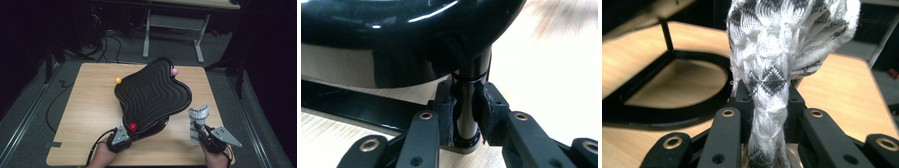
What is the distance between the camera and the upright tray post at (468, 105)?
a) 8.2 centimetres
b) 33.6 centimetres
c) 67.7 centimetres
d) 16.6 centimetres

a)

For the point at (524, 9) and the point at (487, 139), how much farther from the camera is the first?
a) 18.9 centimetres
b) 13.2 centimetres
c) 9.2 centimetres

a)

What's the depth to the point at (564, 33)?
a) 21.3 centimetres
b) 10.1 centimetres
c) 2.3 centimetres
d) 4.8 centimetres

a)

